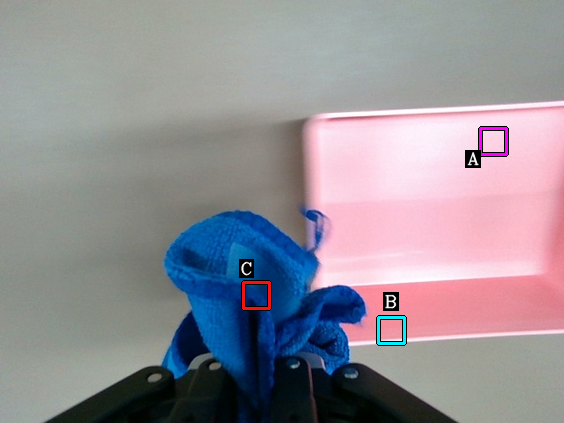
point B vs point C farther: point B
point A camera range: 38 cm
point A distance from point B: 24 cm
